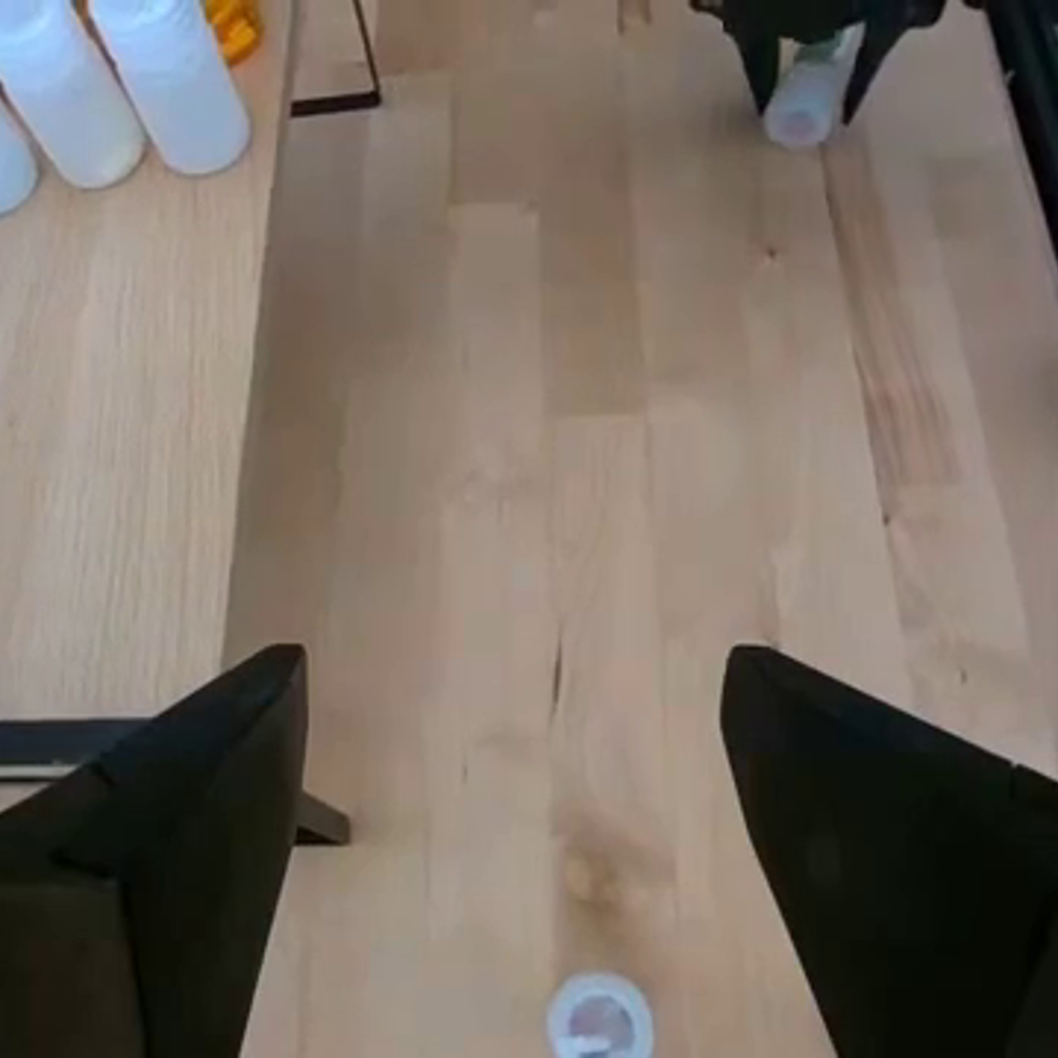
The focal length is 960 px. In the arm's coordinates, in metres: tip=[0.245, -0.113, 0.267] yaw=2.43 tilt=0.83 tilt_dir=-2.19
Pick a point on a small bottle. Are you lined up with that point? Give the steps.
Small bottle: pixel (36, 42)
Where the gripper would land, going straight down: (534, 926)
Offset right in the picture ≈ -0.133 m
Offset up in the picture ≈ 0.228 m
Picture right, in the arm's axes = (cos(yaw), sin(yaw)) = (cos(2.43), sin(2.43)) = (-0.757, 0.653)
Picture up, in the arm's axes = (-sin(yaw), cos(yaw)) = (-0.653, -0.757)
Move = offset right × picture right + offset up × picture up = -0.133 × (-0.757, 0.653) + 0.228 × (-0.653, -0.757) = (-0.048, -0.259) m
New position = tip + move = (0.245, -0.113) + (-0.048, -0.259) = (0.197, -0.372) m
Distance to move = √((-0.048)² + (-0.259)²) = 0.263 m
Lined up (within 0.02 m)? 0.263 ≥ 0.02, so no
